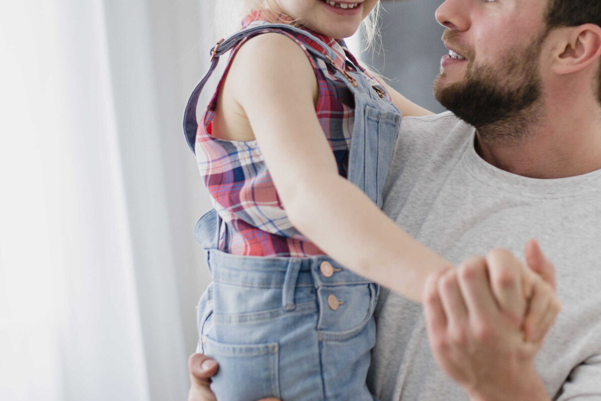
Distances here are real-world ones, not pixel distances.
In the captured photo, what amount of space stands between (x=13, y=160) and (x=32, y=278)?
38 cm

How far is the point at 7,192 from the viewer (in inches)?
117

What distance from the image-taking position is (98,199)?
3315mm

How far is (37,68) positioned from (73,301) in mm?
766

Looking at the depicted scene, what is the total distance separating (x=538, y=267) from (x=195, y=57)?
9.98ft

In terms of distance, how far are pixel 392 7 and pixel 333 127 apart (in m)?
4.84

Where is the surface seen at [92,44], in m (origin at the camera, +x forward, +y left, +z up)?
(3.29, 0.69, 0.53)

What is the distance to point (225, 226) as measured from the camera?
115 cm

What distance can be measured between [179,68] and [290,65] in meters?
2.65

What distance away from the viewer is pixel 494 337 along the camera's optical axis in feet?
2.46

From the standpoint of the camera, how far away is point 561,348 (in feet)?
3.40

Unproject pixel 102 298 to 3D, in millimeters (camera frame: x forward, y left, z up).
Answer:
(3350, 671, -336)

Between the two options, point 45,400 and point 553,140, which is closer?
point 553,140

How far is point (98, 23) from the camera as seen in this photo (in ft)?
10.9

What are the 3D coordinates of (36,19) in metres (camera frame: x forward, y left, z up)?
(3.05, 0.81, 0.56)

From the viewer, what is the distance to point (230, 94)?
1115mm

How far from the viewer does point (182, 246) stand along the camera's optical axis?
3744mm

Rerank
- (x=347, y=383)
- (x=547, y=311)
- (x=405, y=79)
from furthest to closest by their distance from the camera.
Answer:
(x=405, y=79)
(x=347, y=383)
(x=547, y=311)

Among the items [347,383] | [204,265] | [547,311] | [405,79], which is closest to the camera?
[547,311]

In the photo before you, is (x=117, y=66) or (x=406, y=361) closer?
(x=406, y=361)

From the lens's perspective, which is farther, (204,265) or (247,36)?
(204,265)

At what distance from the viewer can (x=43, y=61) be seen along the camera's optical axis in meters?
3.08

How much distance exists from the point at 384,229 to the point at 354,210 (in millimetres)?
37
